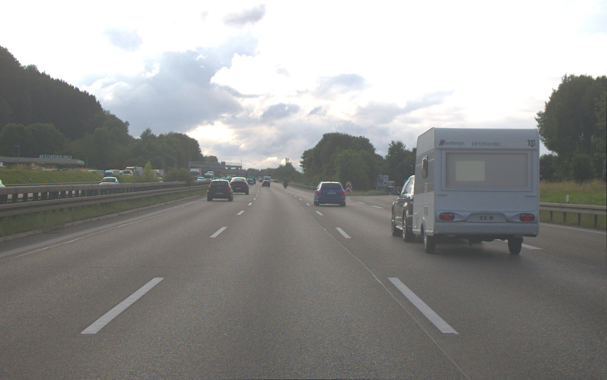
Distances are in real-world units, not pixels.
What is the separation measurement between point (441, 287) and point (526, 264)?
15.8ft

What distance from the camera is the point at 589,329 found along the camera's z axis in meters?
11.2

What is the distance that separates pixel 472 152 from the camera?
63.8 feet

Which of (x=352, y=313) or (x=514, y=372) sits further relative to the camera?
(x=352, y=313)

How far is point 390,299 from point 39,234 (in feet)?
52.7

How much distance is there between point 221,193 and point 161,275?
54.8 meters

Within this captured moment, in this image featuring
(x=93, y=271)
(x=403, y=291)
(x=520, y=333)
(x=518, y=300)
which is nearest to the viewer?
(x=520, y=333)

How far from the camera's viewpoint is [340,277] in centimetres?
1700

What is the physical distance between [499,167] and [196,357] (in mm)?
11392

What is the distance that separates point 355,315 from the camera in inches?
479

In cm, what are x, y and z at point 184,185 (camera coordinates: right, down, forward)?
(-831, -9, 7673)

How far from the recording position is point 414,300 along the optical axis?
13664 mm

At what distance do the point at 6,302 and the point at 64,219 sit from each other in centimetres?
1912

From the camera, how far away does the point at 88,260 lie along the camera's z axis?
65.0ft

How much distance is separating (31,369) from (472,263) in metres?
12.3

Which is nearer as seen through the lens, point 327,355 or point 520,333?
point 327,355

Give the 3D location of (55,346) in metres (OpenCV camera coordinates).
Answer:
(-2.24, 1.45, 9.83)

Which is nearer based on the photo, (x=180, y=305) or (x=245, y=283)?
(x=180, y=305)

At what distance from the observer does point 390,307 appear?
12962 mm

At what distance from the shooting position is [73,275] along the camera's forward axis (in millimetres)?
16795

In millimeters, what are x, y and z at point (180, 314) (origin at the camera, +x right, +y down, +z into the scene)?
(-1349, 1429, 12114)

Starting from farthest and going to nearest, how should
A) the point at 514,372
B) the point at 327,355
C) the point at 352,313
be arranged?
1. the point at 352,313
2. the point at 327,355
3. the point at 514,372

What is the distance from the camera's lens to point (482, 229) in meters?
19.4
